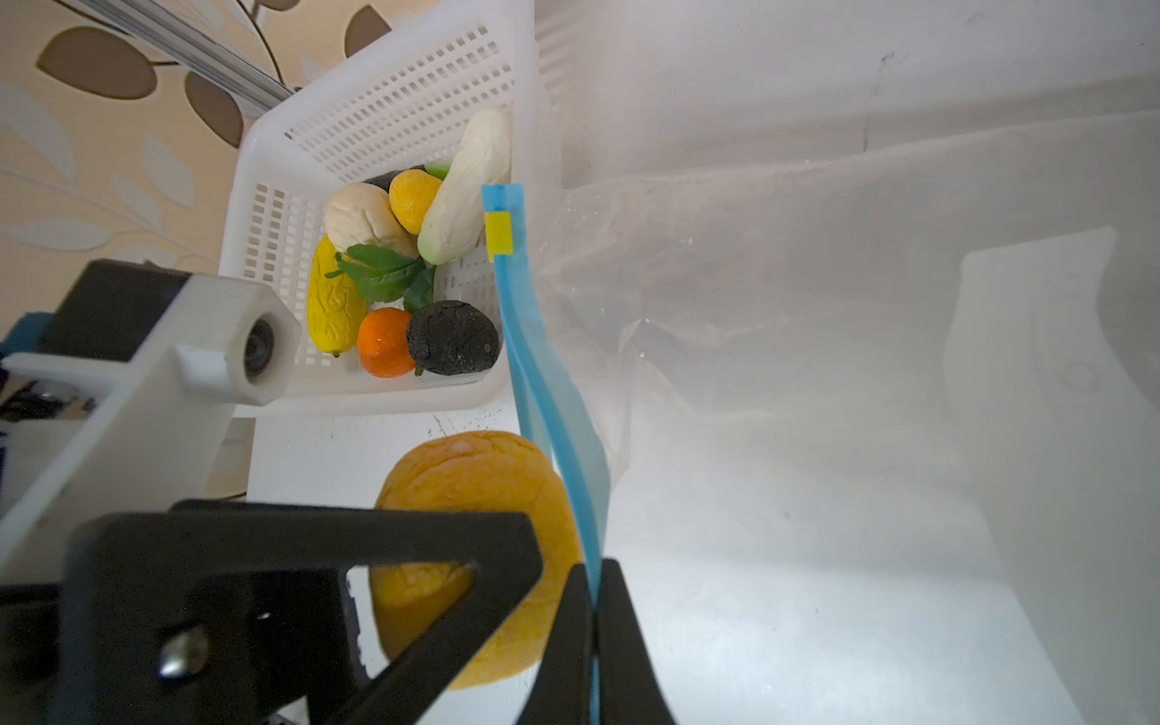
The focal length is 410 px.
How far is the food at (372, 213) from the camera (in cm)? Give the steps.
Real span ≈ 5.4 cm
Edge pixels: (370, 244), (375, 186)
Span in pixels = √((375 - 370)² + (244 - 186)²) = 58 px
Depth = focal length × real span / span in pixels = 410 × 5.4 / 58 = 38.2 cm
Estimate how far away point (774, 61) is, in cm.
28.0
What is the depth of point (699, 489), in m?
0.26
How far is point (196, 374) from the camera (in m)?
0.11
